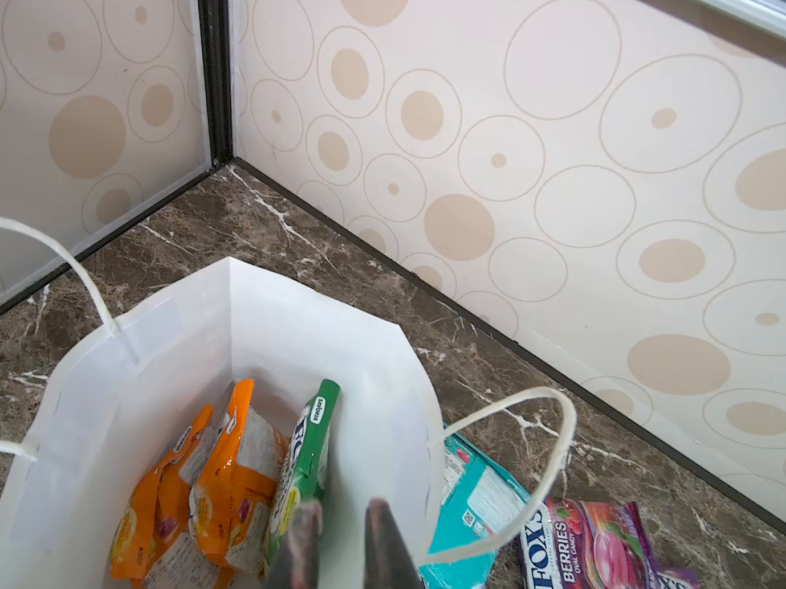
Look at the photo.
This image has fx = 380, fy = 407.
Prompt: If the gripper's fingertips can travel only 500 millimeters, is the orange snack packet at <233, 489> within reach?
Response: Yes

Prompt: The teal packet at <484, 497> stays put; if you carried the orange snack packet at <233, 489> there, would you move it right or left across the image?
Response: right

Prompt: The green packet at <302, 482> is where the teal packet at <484, 497> has to end up. Which way does it move, left or right?
Response: left

Prompt: Would a 100 millimeters advance along the gripper axis move the fingertips beyond the level of the green packet at <302, 482>?
Response: No

Prompt: In camera depth, does carrying the teal packet at <484, 497> to the green packet at <302, 482> take it farther from the lens or closer to the lens?
Response: closer

